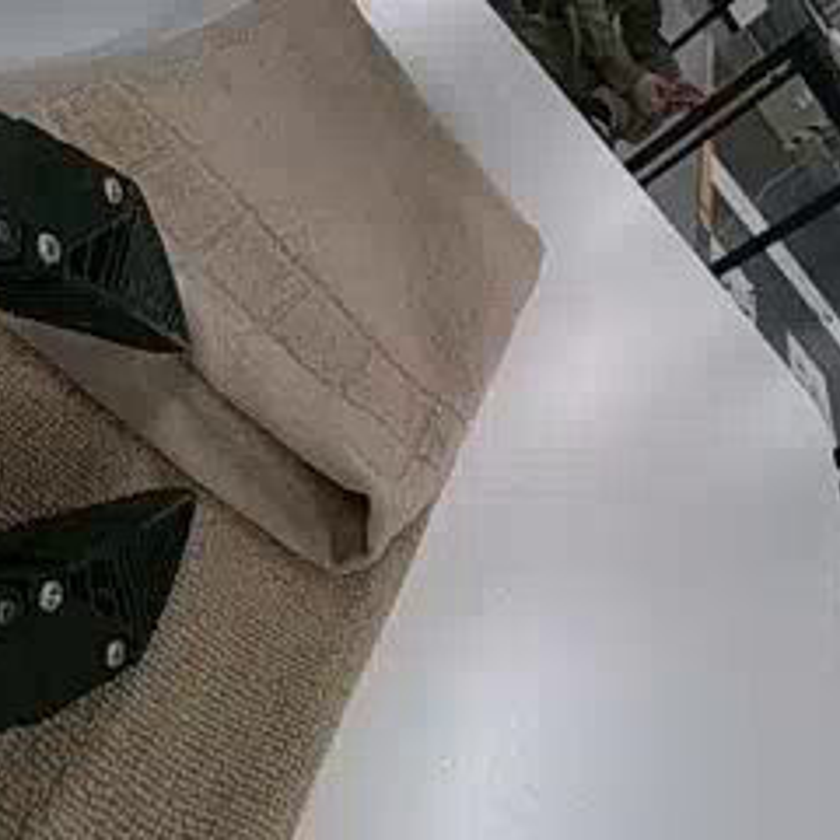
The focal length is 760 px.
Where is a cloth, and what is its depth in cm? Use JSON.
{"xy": [355, 253], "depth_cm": 30.0}
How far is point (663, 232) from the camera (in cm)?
62.9
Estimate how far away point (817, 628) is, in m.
0.466
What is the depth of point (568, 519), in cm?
32.8
